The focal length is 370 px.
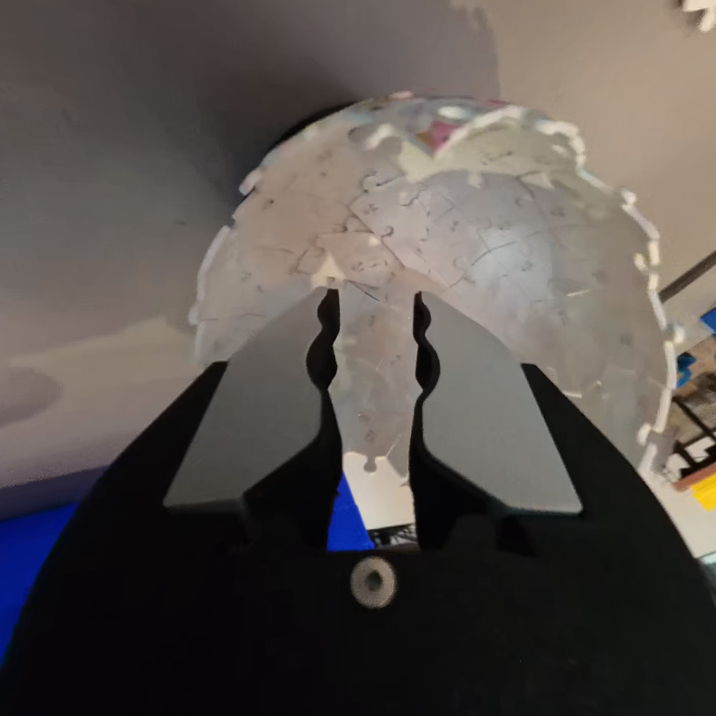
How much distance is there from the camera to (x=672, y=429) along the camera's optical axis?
178.9 cm

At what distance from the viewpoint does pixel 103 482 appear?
70 mm

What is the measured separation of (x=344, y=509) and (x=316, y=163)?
0.233 m

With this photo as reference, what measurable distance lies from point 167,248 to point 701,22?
0.705ft

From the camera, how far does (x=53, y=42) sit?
88mm

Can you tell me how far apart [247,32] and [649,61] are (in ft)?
0.493

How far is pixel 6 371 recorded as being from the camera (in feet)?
0.533

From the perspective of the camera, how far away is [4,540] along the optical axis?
9.46 inches

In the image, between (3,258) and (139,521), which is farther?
(3,258)

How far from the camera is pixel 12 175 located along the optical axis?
108 millimetres

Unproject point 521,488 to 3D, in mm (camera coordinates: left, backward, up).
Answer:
(-29, -66, -22)

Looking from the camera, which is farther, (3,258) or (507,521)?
(3,258)

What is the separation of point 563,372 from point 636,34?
126 mm

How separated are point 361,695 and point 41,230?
0.150m

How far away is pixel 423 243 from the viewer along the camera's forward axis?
5.51 inches

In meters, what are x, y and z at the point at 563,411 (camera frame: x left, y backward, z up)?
(-0.045, -0.079, -0.011)

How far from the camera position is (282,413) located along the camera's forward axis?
81mm

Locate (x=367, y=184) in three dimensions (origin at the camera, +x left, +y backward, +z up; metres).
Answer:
(-0.004, -0.116, 0.057)

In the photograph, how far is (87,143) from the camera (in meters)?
0.106

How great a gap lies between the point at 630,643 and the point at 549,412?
0.041m
